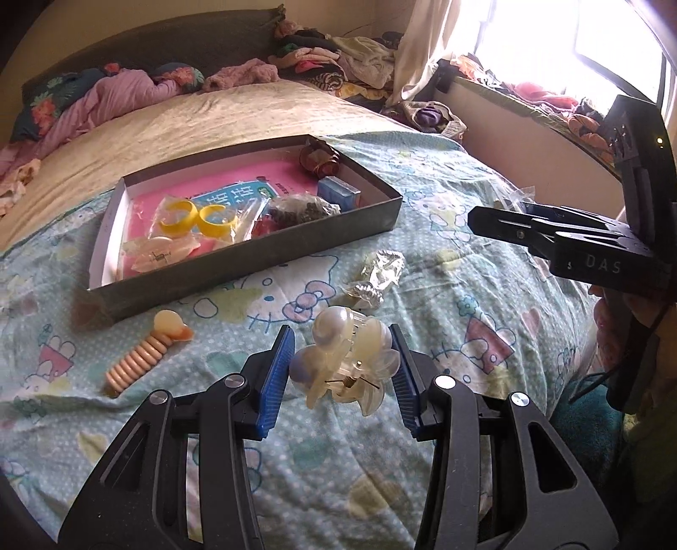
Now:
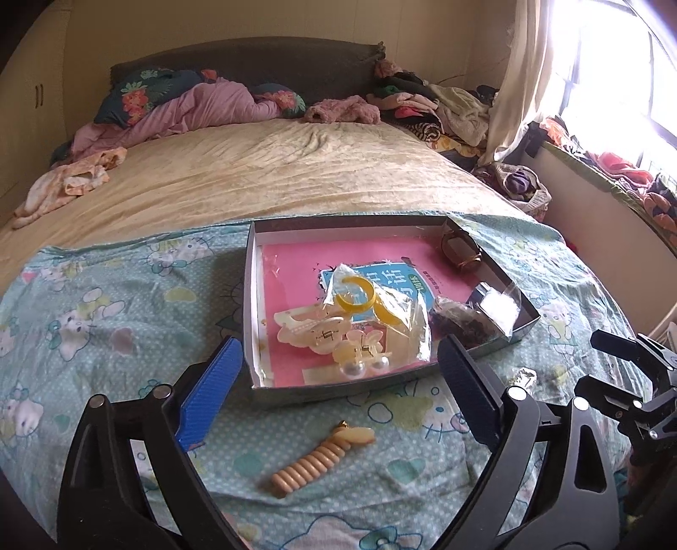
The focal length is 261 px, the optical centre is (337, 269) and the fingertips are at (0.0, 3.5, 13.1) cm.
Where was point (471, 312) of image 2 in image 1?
[306, 199]
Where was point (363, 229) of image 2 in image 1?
[220, 161]
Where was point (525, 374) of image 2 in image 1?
[385, 256]
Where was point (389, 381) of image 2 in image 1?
[209, 271]
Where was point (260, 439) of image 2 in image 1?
[107, 348]
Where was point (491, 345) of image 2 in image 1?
[324, 224]
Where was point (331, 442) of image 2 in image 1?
[151, 336]
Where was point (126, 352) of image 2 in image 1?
[31, 311]
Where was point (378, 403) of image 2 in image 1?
[204, 299]
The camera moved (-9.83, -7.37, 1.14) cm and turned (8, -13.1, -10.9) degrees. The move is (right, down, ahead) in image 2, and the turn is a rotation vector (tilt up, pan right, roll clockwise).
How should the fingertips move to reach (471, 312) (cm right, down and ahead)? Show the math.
Match in image 1: (306, 199)
Lens distortion: too large to triangulate
Estimated depth ≈ 22.9 cm
Right of the camera ≈ 13.1 cm
Down from the camera ≈ 4.2 cm
Offset = (right, down, depth) - fingertips = (13.1, 4.2, 22.9) - (0.0, 3.5, 13.1) = (13.1, 0.7, 9.8) cm
Between the fingers? no
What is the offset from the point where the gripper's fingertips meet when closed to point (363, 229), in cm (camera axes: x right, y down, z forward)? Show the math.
Match in image 1: (220, 161)
Lens distortion: too large to triangulate
Estimated depth ≈ 36.5 cm
Right of the camera = (x - centre x) * depth / focal length = (363 - 337) * 36.5 / 261 = 3.6 cm
Down from the camera = (y - centre y) * depth / focal length = (229 - 269) * 36.5 / 261 = -5.6 cm
Offset = (right, down, depth) - fingertips = (3.6, -5.6, 36.5) - (0.0, 3.5, 13.1) = (3.6, -9.1, 23.4) cm
Between the fingers? no
